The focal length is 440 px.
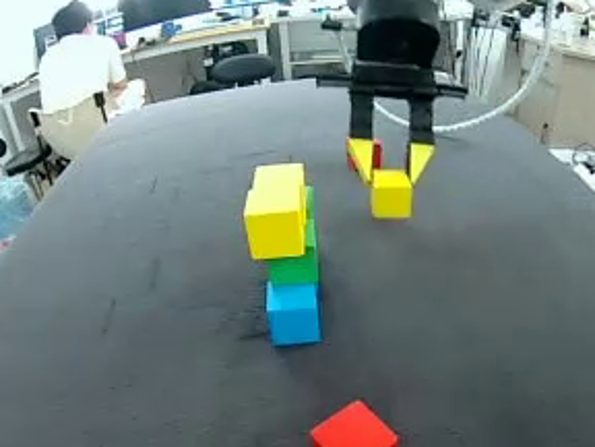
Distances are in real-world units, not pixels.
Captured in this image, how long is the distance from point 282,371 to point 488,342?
0.439 ft

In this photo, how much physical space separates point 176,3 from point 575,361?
2.992 m

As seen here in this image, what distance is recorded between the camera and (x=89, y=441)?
0.708 ft

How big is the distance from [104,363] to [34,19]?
11.420ft

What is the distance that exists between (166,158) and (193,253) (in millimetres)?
249

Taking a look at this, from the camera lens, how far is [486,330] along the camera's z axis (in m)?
0.262

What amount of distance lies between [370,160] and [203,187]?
0.198 meters

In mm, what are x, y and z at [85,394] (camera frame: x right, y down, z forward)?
(-143, 103, 247)

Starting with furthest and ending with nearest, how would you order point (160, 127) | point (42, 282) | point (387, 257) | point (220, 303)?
1. point (160, 127)
2. point (42, 282)
3. point (387, 257)
4. point (220, 303)

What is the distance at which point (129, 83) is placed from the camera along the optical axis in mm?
2157

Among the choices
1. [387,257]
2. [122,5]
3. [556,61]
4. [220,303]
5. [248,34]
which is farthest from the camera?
[122,5]

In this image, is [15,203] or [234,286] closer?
[234,286]

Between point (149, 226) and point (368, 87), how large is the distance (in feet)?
0.802

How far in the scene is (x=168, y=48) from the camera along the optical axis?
2.302 m

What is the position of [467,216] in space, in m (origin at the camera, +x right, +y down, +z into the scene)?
(0.156, -0.012, 0.383)

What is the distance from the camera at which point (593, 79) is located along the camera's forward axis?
166.4 cm

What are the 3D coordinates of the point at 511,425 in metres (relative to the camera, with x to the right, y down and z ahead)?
(0.118, 0.106, 0.199)

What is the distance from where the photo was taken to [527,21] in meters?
1.896

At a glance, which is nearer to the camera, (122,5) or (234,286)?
(234,286)

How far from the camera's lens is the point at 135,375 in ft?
0.846

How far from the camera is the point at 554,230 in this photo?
35.7cm

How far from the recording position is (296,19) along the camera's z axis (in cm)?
245.4

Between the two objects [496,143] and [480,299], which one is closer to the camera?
[480,299]
